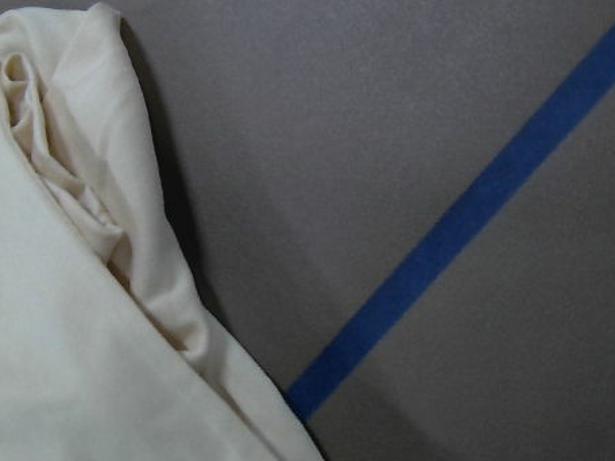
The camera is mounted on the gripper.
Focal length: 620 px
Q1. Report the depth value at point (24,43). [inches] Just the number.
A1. 8.7

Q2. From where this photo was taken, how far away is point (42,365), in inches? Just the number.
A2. 7.4

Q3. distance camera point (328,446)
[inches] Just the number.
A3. 6.9

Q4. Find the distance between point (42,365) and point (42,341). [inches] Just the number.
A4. 0.3

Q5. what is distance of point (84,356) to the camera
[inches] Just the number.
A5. 7.1

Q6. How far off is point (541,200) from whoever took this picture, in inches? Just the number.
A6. 6.3

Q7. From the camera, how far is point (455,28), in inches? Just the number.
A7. 6.8

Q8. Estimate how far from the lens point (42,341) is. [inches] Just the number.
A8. 7.4

